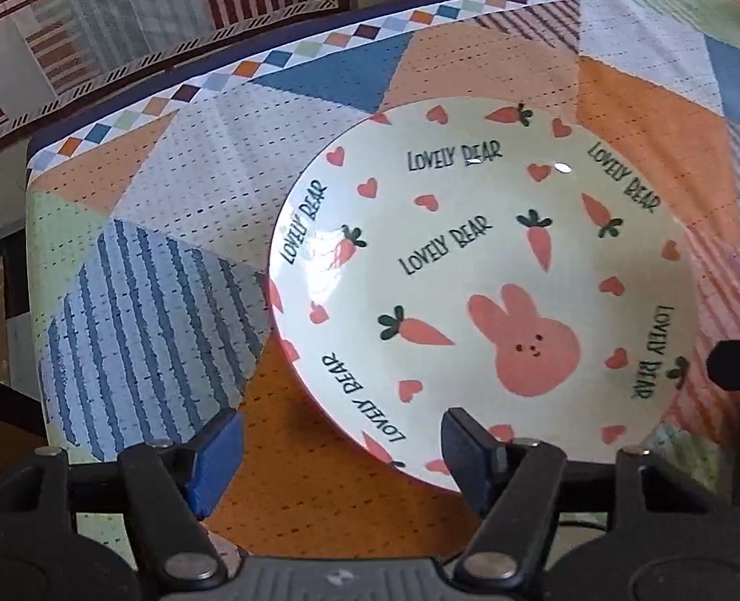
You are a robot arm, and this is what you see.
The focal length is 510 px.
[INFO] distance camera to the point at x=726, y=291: 241 mm
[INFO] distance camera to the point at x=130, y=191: 278 mm
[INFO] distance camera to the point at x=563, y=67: 315 mm
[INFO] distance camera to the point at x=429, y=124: 258 mm
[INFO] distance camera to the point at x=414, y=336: 228 mm
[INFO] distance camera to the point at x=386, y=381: 217 mm
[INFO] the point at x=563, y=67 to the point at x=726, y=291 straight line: 187 mm
